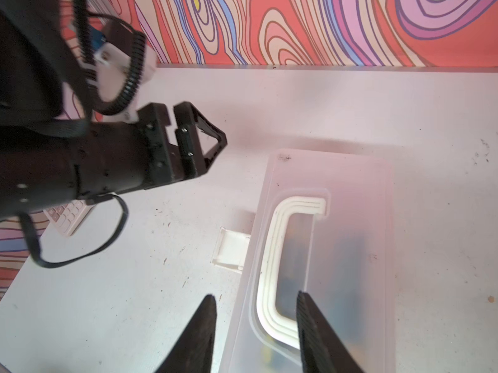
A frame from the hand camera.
[request] How far is it from the fingertips to the white handle seen at (278, 258)?
[1] 6 cm
[2] 12 cm
[reply] [2] 12 cm
